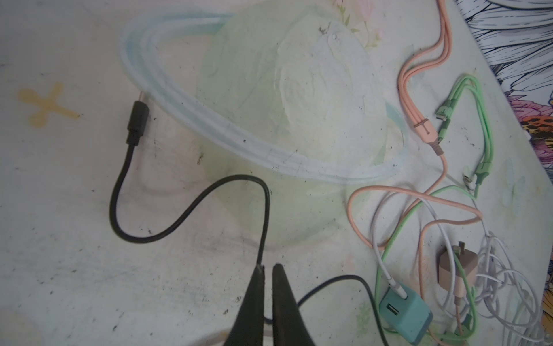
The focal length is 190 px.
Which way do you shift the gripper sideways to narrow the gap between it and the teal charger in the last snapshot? right
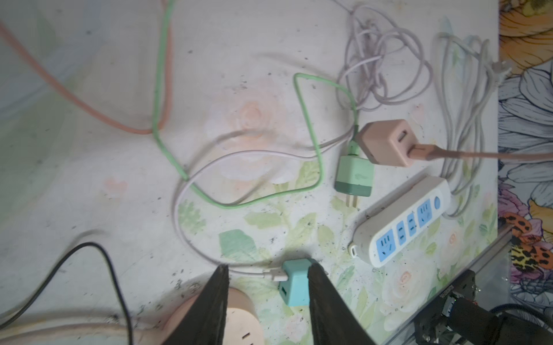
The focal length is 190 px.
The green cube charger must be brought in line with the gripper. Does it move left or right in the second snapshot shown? left
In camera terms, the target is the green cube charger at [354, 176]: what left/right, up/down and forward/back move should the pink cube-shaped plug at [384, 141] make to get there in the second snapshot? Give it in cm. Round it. left: 1, then down: 3, then forward: 5
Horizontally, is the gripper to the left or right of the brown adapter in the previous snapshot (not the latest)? left
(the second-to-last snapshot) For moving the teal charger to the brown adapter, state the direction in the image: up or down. up
